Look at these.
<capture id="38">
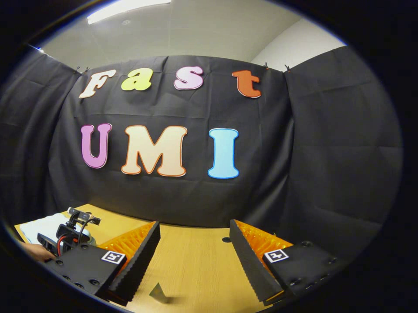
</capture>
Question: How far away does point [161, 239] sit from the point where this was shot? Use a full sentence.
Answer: Point [161, 239] sits 20.5 inches from the camera.

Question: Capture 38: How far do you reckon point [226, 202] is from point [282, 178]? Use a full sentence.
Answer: Taking depth into account, point [226, 202] and point [282, 178] are 16.1 inches apart.

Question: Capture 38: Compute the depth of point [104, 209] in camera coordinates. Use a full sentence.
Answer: The range from the camera to point [104, 209] is 25.0 inches.

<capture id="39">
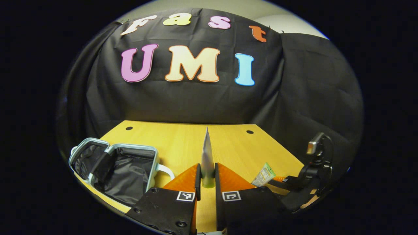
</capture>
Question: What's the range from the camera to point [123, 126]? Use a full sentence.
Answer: The camera is separated from point [123, 126] by 22.2 inches.

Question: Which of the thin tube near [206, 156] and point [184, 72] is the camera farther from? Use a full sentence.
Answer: Checking the thin tube near [206, 156] against point [184, 72], the farther from the camera turns out to be point [184, 72].

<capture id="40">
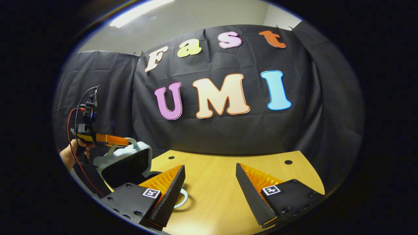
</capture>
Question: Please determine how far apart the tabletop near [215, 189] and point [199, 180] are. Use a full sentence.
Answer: Measured point to point, the tabletop near [215, 189] and point [199, 180] are 4.0 inches apart.

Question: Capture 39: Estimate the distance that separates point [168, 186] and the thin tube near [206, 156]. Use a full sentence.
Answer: The distance separating point [168, 186] and the thin tube near [206, 156] is roughly 2.1 inches.

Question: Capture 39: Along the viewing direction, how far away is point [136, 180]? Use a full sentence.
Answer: Point [136, 180] appears at a camera distance of 9.1 inches.

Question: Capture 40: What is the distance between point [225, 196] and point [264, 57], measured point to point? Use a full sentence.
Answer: A string stretched from point [225, 196] to point [264, 57] would measure 38.2 inches.

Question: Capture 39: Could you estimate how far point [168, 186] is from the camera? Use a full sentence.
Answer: The picture puts point [168, 186] at a depth of 2.9 inches.

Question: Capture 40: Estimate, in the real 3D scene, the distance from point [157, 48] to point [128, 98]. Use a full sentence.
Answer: The estimated distance from point [128, 98] to point [157, 48] is 27.8 inches.

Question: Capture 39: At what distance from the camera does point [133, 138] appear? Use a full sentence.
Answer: Seen from the camera, point [133, 138] lies at a depth of 18.3 inches.

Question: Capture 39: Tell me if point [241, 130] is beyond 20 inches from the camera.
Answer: Yes.

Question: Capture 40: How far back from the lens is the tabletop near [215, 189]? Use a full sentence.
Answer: The distance between the camera and the tabletop near [215, 189] comes out to 14.9 inches.

